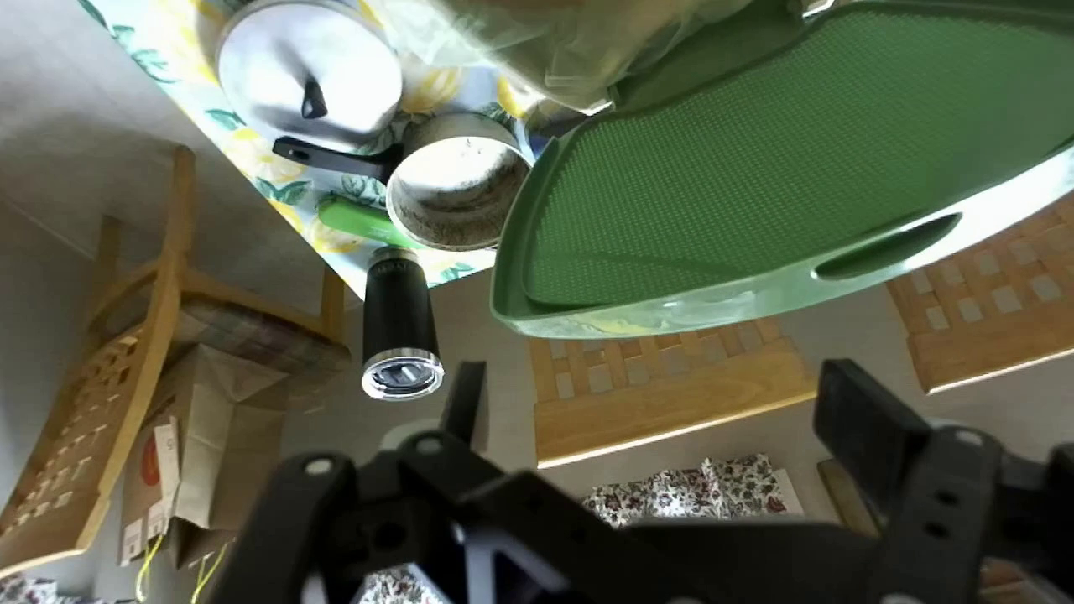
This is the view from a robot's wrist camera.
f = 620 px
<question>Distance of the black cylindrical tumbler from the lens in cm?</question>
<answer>Close to 72.2 centimetres.</answer>
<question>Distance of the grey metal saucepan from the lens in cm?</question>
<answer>Close to 73.1 centimetres.</answer>
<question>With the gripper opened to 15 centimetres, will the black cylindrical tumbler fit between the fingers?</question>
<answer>Yes</answer>
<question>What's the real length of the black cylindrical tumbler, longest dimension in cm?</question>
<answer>I'd guess 18.6 centimetres.</answer>
